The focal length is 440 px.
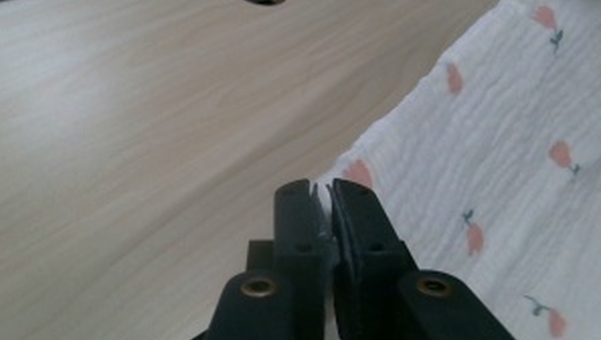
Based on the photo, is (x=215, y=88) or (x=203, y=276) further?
(x=215, y=88)

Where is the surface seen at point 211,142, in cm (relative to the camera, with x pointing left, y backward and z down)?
(5.6, -27.2, -1.7)

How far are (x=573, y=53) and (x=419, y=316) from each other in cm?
25.7

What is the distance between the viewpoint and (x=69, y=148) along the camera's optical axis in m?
0.245

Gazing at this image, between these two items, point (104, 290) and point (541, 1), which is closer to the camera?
point (104, 290)

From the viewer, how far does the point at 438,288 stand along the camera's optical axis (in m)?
0.071

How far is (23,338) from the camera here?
0.579 feet

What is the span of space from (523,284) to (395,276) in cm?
20.4

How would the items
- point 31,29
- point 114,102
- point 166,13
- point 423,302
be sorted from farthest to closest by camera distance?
point 166,13 → point 31,29 → point 114,102 → point 423,302

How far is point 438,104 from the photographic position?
0.197 metres

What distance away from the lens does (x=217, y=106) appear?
11.58 inches

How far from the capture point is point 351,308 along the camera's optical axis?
0.079 meters

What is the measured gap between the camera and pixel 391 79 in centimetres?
35.7

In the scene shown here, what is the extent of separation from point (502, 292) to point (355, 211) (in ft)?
0.602

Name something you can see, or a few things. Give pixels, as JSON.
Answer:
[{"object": "cloth", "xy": [517, 179]}]

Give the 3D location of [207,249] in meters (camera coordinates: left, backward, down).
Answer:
(0.048, -0.223, 0.041)

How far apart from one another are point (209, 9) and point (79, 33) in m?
0.106

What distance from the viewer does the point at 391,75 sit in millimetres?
361
